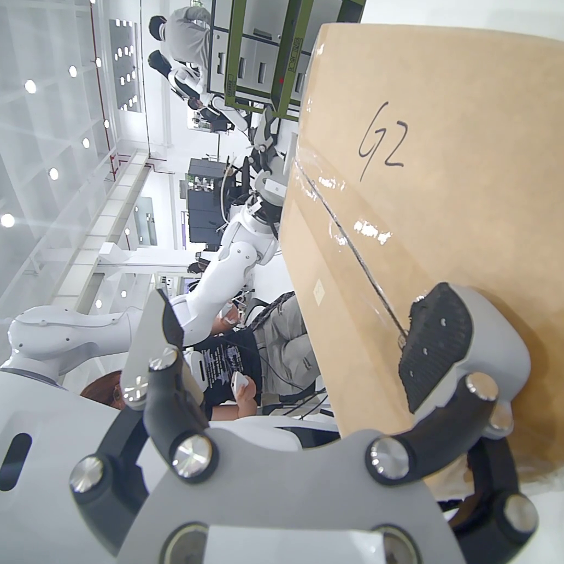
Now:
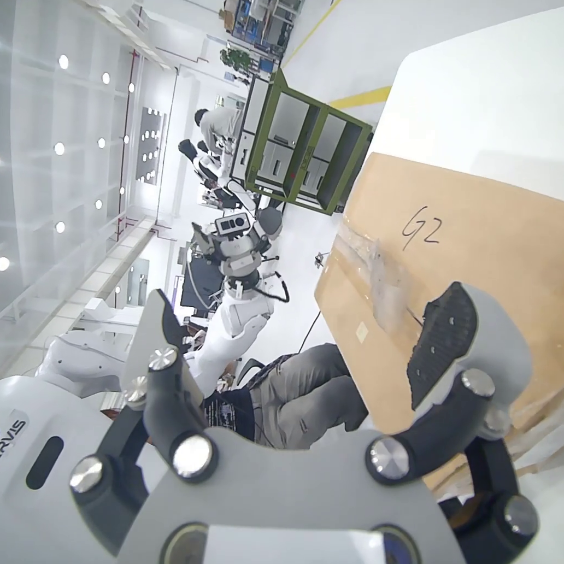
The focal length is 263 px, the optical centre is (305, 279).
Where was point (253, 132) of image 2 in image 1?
[226, 28]
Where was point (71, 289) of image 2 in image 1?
[82, 236]
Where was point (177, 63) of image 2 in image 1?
out of view
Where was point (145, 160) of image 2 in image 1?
[123, 84]
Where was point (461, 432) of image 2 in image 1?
on the gripper
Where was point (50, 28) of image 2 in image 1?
out of view
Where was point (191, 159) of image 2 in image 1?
[166, 76]
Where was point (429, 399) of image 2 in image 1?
on the gripper
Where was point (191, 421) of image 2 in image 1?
on the gripper
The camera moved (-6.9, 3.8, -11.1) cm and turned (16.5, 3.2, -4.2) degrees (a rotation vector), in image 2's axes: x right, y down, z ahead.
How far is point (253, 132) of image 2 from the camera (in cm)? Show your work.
Same point in image 1: (226, 28)
Lens distortion: too large to triangulate
Estimated depth ≈ 192.0 cm
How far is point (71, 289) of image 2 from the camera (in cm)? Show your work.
Same point in image 1: (82, 236)
Lens distortion: too large to triangulate
Estimated depth ≈ 502.0 cm
